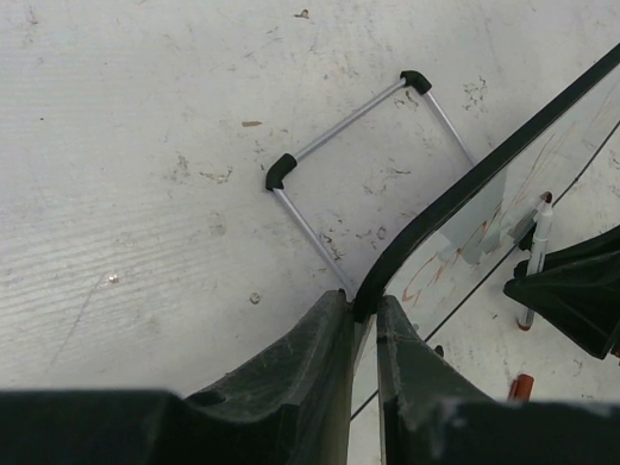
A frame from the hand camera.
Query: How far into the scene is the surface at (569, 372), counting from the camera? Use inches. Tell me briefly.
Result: The surface at (569, 372) sits 15.7 in from the camera.
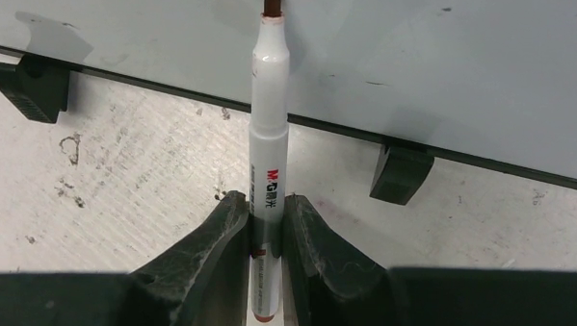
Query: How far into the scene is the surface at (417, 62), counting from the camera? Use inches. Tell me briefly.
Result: The surface at (417, 62) sits 3.6 in from the camera.
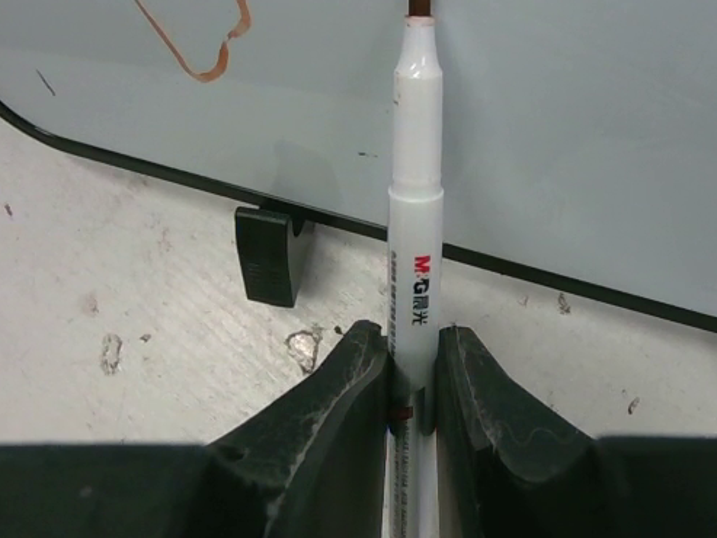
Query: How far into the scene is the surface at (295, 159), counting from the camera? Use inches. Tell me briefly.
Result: The surface at (295, 159) sits 5.8 in from the camera.
